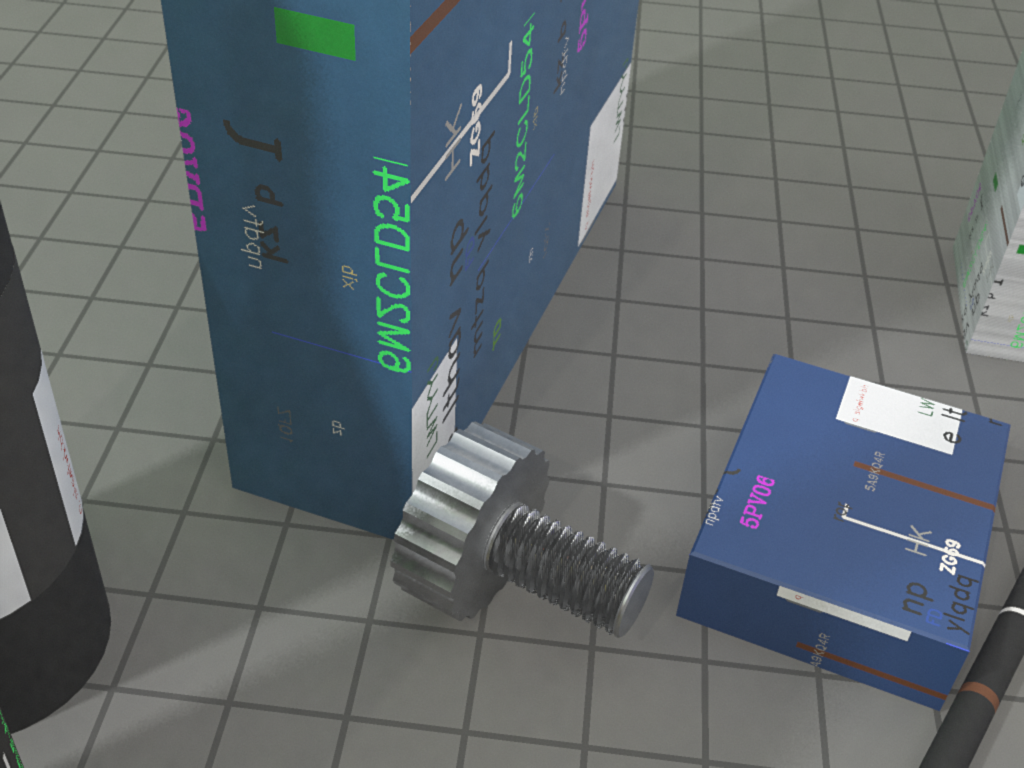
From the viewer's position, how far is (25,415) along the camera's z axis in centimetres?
25.4

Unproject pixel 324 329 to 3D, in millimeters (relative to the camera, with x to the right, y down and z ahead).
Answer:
(-45, -13, 303)

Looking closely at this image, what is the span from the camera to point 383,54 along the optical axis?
9.74 inches

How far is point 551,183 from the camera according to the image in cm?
38.4

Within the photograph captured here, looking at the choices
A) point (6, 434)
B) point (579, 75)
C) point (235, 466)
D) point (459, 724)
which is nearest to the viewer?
point (6, 434)

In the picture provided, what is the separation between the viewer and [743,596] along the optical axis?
1.038 feet

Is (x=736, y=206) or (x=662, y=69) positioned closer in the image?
(x=736, y=206)

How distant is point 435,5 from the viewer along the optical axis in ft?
0.823

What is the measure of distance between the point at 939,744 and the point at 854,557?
48mm

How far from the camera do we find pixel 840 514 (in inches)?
12.85

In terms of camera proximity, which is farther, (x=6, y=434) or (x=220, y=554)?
(x=220, y=554)

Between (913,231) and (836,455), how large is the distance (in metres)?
0.162

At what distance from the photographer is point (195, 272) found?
1.413 ft

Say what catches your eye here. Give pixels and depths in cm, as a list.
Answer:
- box [851,530]: 32.2 cm

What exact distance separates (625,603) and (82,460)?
168 millimetres

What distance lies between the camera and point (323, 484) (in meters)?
0.341

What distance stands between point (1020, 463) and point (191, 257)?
28.1 cm

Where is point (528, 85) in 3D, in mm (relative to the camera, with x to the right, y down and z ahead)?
(4, -79, 330)
